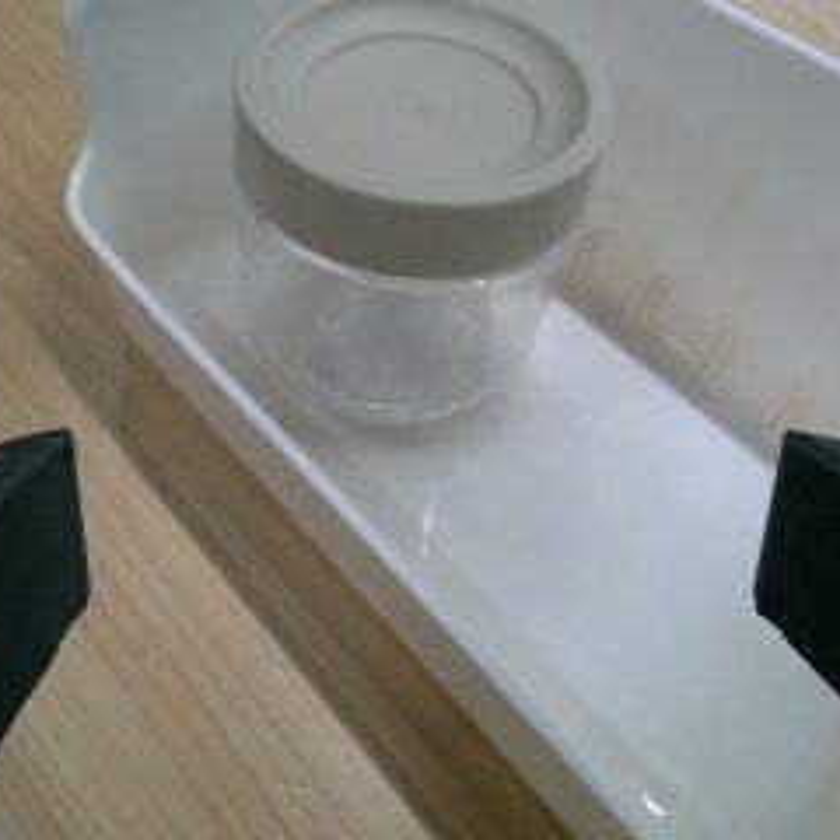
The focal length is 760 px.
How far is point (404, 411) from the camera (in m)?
0.195
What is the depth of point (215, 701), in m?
0.174
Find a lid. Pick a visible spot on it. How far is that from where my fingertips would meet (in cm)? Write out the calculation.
Where the fingertips would meet: at (412, 463), depth: about 11.2 cm
Lid: at (421, 113), depth: about 16.2 cm
Forward = object depth - fingertip depth = 16.2 - 11.2 = 5.0 cm
Right of the fingertips: about 0.6 cm
Down from the fingertips: about -7.2 cm
Total distance = sqrt(forward^2 + right^2 + down^2) = sqrt(5.0^2 + 0.6^2 + (-7.2)^2) = 8.8 cm
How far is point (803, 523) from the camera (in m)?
0.084
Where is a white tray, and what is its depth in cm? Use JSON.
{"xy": [834, 285], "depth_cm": 18.9}
